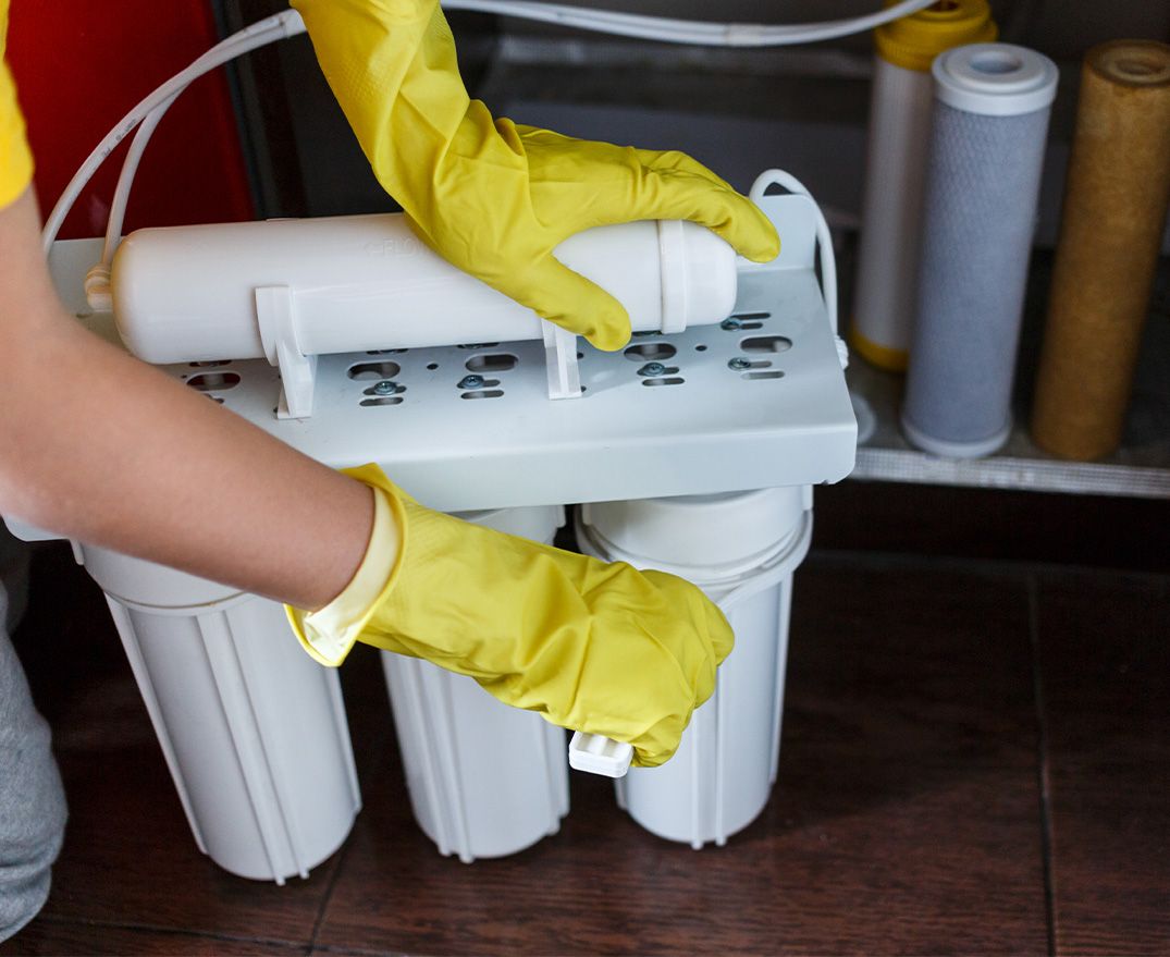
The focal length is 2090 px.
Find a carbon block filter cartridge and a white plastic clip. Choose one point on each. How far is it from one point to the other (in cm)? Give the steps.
Carbon block filter cartridge: at (976, 244), depth ≈ 117.7 cm
White plastic clip: at (285, 351), depth ≈ 100.3 cm
Difference in the image plane ≈ 37.1 cm
Depth difference = 117.7 - 100.3 = 17.4 cm
Total distance = √(difference in the image plane² + depth difference²) = √(37.1² + 17.4²) = 41.0 cm
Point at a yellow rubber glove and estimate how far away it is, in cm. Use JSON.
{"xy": [530, 624], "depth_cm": 97.1}
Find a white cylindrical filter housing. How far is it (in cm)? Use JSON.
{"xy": [388, 287], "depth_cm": 99.2}
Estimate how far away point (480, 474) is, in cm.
100.8
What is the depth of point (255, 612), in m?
1.09
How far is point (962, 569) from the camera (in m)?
1.42
